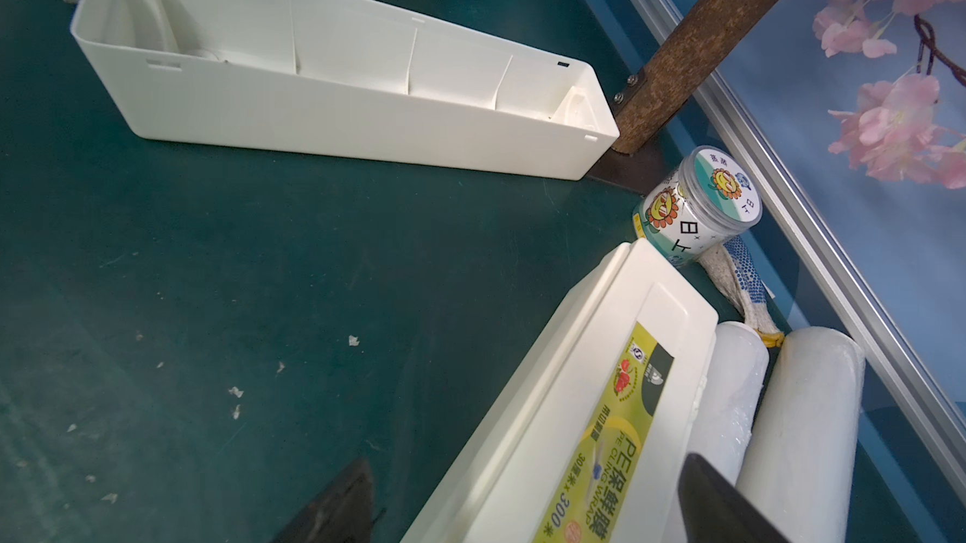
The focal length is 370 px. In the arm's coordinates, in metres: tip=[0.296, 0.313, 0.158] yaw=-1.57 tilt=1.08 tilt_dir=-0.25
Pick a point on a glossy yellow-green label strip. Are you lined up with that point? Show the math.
Glossy yellow-green label strip: at (588, 476)
Going straight down, the gripper lands at: (410, 505)
Offset right in the image ≈ 0.060 m
Offset up in the image ≈ 0.010 m
Image right, in the arm's axes = (cos(yaw), sin(yaw)) = (cos(-1.57), sin(-1.57)) = (0.001, -1.000)
Image up, in the arm's axes = (-sin(yaw), cos(yaw)) = (1.000, 0.001)
Move = offset right × image right + offset up × image up = 0.060 × (0.001, -1.000) + 0.010 × (1.000, 0.001) = (0.010, -0.060) m
Goal = tip + move = (0.296, 0.313) + (0.010, -0.060) = (0.306, 0.253) m
Length of the move = √(0.010² + (-0.060)²) = 0.061 m
Lined up (within 0.02 m)? 0.061 ≥ 0.02, so no
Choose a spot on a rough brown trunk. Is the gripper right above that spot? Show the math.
Rough brown trunk: at (690, 54)
Going straight down, the gripper lands at: (410, 505)
Offset right in the image ≈ 0.167 m
Offset up in the image ≈ 0.328 m
Image right, in the arm's axes = (cos(yaw), sin(yaw)) = (cos(-1.57), sin(-1.57)) = (0.001, -1.000)
Image up, in the arm's axes = (-sin(yaw), cos(yaw)) = (1.000, 0.001)
Move = offset right × image right + offset up × image up = 0.167 × (0.001, -1.000) + 0.328 × (1.000, 0.001) = (0.328, -0.167) m
Goal = tip + move = (0.296, 0.313) + (0.328, -0.167) = (0.624, 0.146) m
Length of the move = √(0.328² + (-0.167)²) = 0.368 m
Lined up (within 0.02 m)? 0.368 ≥ 0.02, so no
